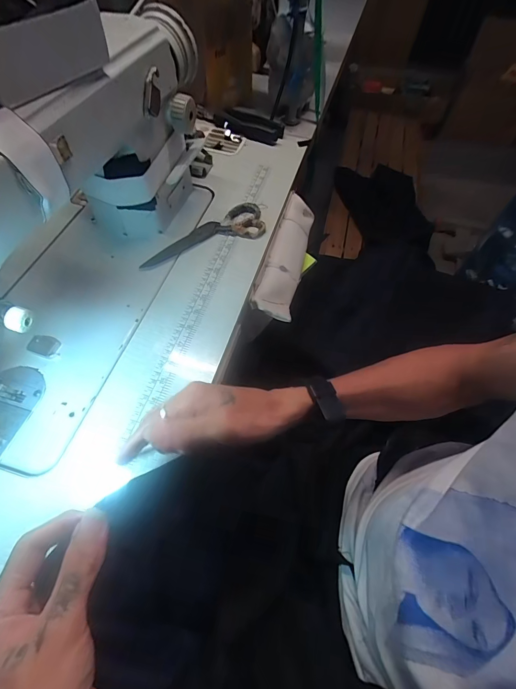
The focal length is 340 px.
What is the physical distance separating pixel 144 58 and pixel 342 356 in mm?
505

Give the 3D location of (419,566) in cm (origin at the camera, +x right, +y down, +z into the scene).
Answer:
(14.8, 20.3, 31.4)

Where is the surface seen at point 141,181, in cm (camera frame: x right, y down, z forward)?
(-14.3, -20.1, 42.4)

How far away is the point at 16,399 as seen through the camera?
368 mm

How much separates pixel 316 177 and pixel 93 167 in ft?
2.463

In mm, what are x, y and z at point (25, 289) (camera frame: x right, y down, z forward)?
(-284, -67, 420)

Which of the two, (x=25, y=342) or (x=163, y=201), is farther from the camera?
(x=163, y=201)

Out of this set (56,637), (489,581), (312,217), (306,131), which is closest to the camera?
(56,637)

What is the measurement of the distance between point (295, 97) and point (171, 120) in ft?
1.172

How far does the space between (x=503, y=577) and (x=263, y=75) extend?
96.6 cm

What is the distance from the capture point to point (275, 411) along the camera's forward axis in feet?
0.989

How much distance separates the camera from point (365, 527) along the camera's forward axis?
0.412 metres

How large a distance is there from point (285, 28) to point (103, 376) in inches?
26.05

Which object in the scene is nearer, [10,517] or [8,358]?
[10,517]

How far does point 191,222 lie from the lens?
540 millimetres

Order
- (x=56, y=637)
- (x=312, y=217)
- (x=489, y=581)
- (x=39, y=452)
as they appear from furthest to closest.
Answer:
(x=312, y=217), (x=39, y=452), (x=489, y=581), (x=56, y=637)

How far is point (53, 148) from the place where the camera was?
0.288 metres

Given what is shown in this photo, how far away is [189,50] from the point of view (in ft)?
1.483

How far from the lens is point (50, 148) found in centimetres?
28.4

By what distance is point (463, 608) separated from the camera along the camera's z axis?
26.5 cm

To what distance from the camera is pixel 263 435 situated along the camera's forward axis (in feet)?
0.949

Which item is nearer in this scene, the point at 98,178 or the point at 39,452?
the point at 39,452

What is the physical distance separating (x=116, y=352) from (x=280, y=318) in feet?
0.717
